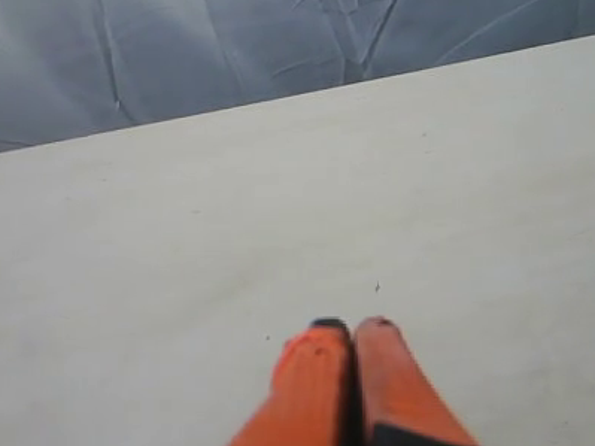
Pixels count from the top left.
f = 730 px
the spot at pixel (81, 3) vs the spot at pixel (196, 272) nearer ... spot at pixel (196, 272)
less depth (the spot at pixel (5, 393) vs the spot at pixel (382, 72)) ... spot at pixel (5, 393)
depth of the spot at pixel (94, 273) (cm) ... 57.5
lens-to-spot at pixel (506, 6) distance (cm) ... 78.5
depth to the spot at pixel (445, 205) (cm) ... 56.5
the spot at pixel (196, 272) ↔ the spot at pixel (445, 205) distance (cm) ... 19.7
